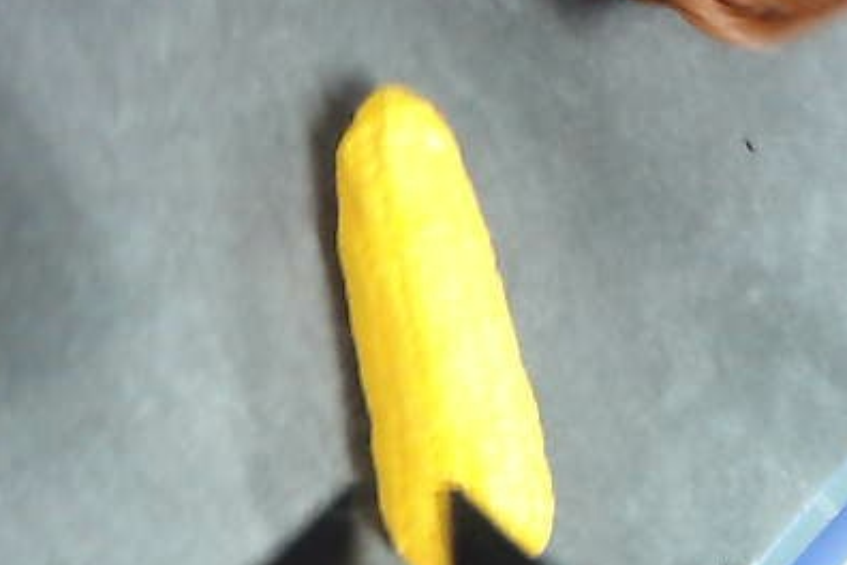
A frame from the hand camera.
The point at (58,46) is 0 cm above the table.
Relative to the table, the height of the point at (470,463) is 3 cm.
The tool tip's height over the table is 11 cm.
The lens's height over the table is 23 cm.
